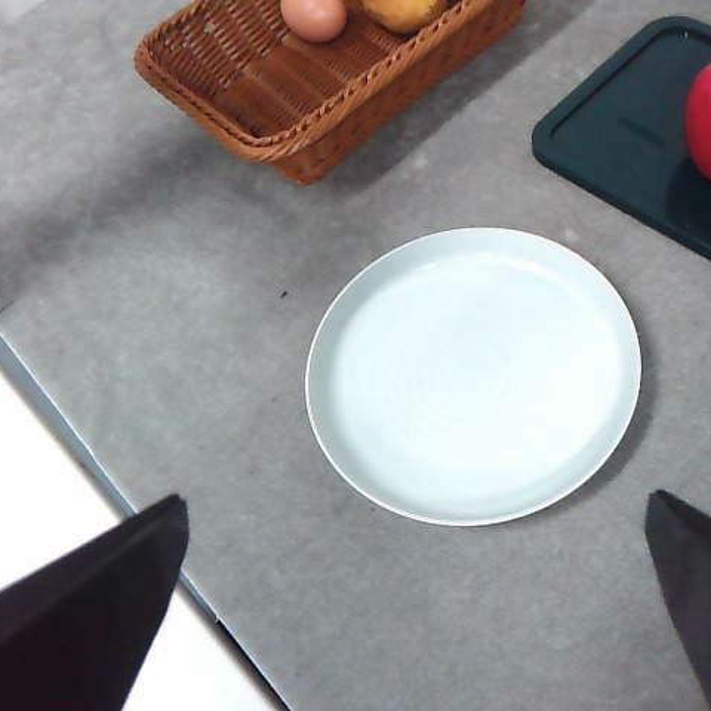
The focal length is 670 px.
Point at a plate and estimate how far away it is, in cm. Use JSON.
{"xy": [474, 363], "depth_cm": 38.6}
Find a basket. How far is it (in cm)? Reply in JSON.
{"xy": [288, 102], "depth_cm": 52.6}
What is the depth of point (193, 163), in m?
0.521
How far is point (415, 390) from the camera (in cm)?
38.4
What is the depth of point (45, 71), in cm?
62.3
